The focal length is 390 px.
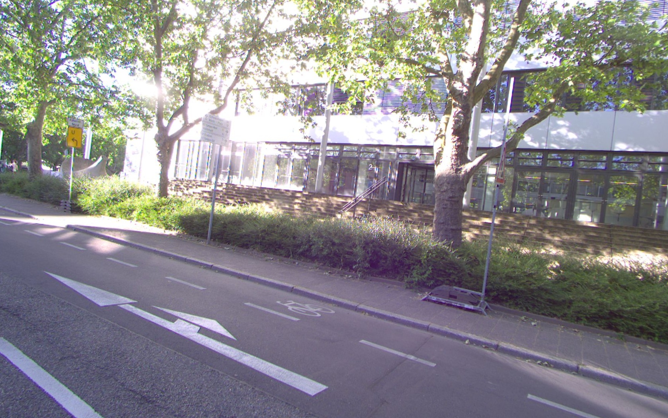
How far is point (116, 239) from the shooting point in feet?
34.5

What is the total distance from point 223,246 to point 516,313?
759cm

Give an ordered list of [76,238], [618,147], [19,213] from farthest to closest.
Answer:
[618,147] > [19,213] > [76,238]

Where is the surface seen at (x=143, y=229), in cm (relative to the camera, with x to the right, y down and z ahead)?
(-613, 65, 1260)

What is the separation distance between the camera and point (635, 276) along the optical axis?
7.85 meters

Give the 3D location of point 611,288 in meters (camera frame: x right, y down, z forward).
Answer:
(5.13, 1.42, 7.39)

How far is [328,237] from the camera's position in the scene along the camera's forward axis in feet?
31.7

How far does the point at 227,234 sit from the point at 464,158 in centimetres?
667

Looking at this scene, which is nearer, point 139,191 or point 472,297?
point 472,297

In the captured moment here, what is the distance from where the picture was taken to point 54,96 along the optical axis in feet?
66.0

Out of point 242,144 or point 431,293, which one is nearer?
point 431,293

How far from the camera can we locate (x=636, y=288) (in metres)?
7.33

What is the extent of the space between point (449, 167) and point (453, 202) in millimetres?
744

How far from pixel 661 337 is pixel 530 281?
2.01 m

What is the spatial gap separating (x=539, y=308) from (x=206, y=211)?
967 cm

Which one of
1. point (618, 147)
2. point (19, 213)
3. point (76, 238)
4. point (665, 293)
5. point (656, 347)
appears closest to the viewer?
point (656, 347)

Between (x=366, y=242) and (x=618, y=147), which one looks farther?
(x=618, y=147)

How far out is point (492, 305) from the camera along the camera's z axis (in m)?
7.50

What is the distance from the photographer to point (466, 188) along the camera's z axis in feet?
28.6

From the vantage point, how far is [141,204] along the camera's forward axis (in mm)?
13339

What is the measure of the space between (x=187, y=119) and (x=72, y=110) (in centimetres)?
1068

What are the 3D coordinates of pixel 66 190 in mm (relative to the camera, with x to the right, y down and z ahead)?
(-10743, -719, 15622)

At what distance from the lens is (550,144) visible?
61.2 feet
